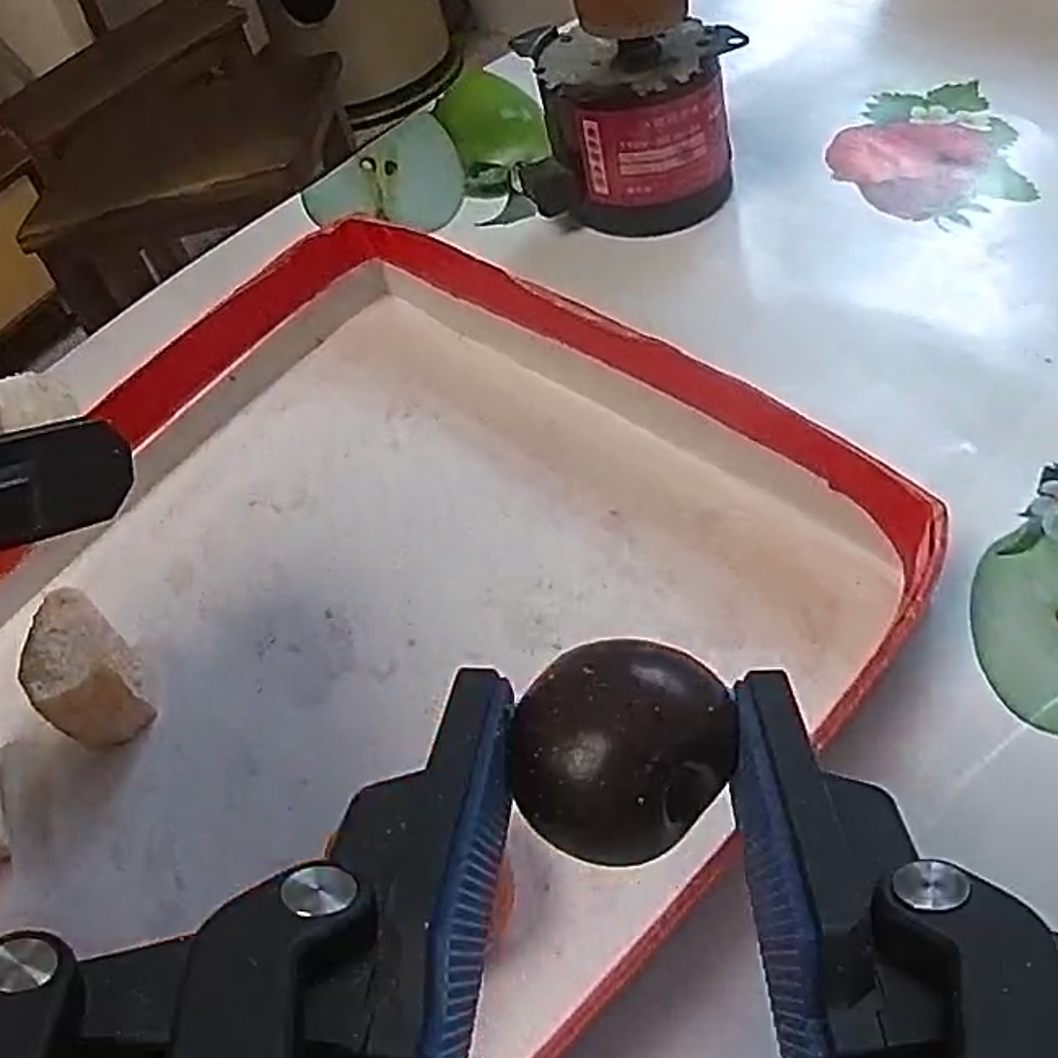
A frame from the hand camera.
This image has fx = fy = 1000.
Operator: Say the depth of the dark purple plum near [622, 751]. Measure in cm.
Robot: It's 11.1 cm away.
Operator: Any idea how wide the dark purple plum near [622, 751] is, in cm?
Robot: About 2.6 cm, judging by the image.
